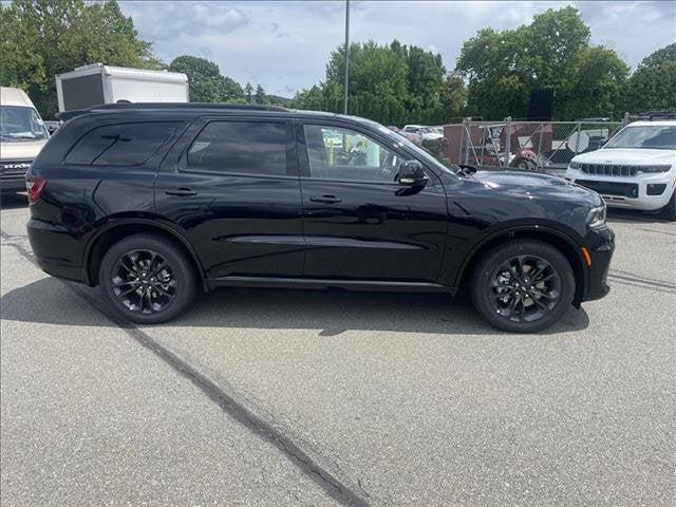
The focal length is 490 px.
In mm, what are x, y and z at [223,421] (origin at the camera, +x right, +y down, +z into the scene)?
(-680, 1000, 2887)

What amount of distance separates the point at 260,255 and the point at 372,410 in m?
1.75

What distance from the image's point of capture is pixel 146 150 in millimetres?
4230

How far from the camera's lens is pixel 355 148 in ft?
13.6

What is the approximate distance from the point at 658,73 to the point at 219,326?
161 feet

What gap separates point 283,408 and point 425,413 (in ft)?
2.86

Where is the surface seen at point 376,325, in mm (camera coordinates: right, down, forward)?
(336, 631, 4242)

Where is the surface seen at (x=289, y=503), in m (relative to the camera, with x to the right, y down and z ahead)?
(-0.22, 1.16, 2.26)

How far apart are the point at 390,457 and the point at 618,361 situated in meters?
2.09

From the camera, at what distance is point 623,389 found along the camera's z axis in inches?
127

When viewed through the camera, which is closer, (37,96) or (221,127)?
(221,127)

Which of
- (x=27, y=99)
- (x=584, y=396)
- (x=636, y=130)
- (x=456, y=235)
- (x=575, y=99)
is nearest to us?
(x=584, y=396)

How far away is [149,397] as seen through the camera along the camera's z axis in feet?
10.3

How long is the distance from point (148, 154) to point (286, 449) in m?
2.84

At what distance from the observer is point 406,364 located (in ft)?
11.7

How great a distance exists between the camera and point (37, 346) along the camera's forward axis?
153 inches

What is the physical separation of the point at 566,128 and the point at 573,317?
1087 centimetres

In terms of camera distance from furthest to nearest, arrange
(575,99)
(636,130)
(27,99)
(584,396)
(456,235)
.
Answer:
1. (575,99)
2. (27,99)
3. (636,130)
4. (456,235)
5. (584,396)

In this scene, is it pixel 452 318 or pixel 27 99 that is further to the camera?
pixel 27 99

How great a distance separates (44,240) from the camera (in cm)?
436

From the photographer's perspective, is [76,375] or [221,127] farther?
[221,127]

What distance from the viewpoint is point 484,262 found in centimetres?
405

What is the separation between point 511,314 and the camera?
13.5ft
